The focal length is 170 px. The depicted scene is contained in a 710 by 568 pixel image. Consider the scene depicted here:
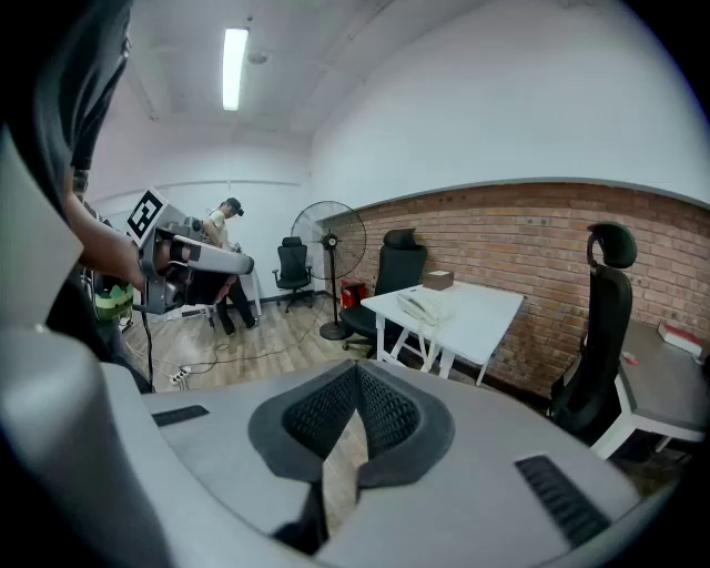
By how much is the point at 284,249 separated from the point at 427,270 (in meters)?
2.368

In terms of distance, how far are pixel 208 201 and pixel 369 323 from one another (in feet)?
10.152

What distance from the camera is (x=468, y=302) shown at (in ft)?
2.513

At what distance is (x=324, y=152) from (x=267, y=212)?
1.417 meters

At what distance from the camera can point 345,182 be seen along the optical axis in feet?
6.645

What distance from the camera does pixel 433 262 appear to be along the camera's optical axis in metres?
1.342

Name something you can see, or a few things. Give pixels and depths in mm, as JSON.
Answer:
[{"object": "telephone", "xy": [422, 306], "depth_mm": 601}]

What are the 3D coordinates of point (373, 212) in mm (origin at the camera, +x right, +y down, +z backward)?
(199, -783, -1875)

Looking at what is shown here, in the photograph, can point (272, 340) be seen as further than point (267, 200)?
No

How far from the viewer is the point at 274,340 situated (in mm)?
1756

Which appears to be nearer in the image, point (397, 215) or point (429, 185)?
point (429, 185)

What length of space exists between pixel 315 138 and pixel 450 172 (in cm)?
294.7

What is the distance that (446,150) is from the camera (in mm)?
931

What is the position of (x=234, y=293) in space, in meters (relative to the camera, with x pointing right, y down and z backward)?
(-1.438, 0.164, -1.735)

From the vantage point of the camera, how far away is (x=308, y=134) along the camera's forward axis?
2658mm

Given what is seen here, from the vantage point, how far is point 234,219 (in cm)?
236.3

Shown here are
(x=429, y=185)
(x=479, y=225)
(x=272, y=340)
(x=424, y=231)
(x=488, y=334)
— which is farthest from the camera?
(x=272, y=340)

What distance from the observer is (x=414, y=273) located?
1.341 meters
